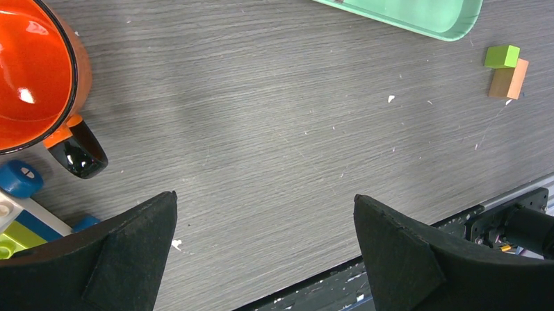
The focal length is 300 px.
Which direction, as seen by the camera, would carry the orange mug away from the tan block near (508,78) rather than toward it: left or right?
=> left
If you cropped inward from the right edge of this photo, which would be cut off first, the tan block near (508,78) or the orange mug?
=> the tan block
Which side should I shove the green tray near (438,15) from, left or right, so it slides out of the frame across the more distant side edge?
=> right
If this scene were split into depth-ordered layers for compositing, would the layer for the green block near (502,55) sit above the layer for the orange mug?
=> no
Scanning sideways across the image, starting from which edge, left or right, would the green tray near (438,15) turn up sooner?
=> right
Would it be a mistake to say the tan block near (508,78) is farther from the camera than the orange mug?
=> no
